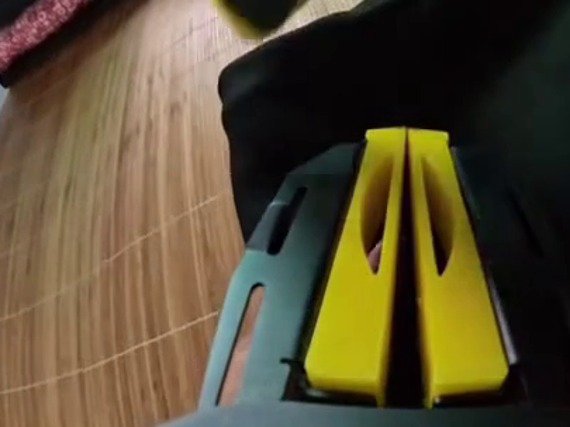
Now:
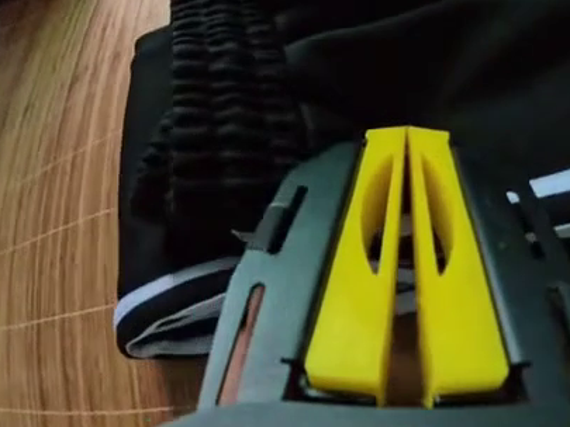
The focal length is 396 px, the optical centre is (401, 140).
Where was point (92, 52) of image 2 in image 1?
[140, 109]
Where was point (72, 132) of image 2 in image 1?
[135, 209]
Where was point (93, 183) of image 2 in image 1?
[181, 272]
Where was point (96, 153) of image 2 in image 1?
[176, 232]
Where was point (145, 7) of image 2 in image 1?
[199, 46]
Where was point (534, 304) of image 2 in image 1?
on the gripper
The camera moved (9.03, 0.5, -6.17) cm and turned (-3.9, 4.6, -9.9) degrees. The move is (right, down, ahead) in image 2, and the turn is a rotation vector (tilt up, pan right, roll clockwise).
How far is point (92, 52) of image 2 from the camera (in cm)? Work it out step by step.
Same point in image 1: (140, 109)
Lens distortion: too large to triangulate
Depth by eye ~ 35.0 cm
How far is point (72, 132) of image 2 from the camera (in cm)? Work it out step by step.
Same point in image 1: (135, 209)
Lens distortion: too large to triangulate
Depth by eye ~ 29.7 cm
